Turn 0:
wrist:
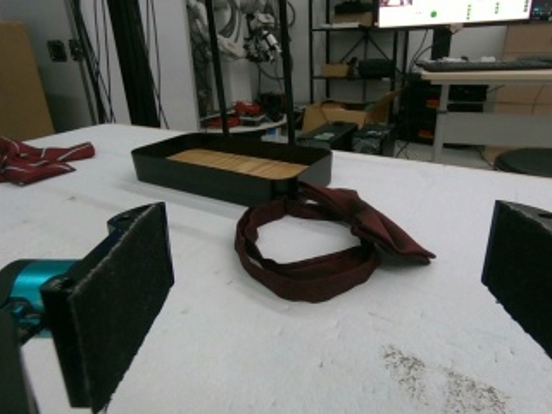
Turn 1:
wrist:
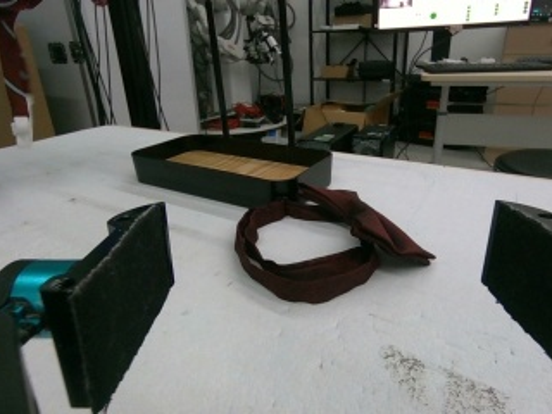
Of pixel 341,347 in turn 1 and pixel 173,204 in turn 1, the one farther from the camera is pixel 173,204 in turn 1.
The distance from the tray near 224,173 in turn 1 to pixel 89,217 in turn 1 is 12.2 cm.
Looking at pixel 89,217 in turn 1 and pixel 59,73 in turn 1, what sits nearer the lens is pixel 89,217 in turn 1.
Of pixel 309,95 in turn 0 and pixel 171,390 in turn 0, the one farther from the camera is pixel 309,95 in turn 0.
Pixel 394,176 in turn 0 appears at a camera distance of 37.9 cm.
